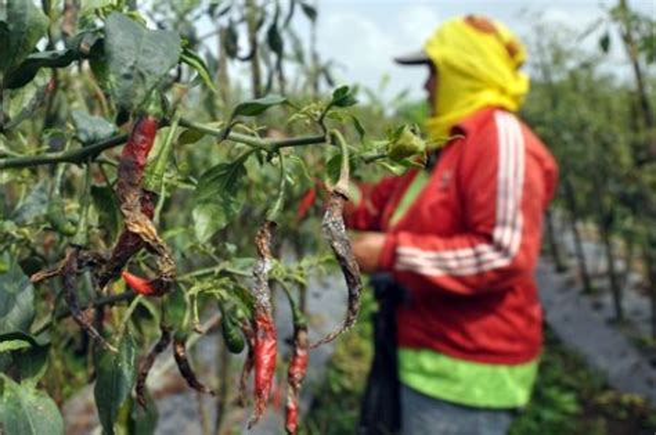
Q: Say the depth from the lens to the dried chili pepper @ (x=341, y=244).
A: about 83.2 cm
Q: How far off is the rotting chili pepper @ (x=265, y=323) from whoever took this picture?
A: about 90.9 cm
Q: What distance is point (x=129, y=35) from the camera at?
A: about 81.3 cm
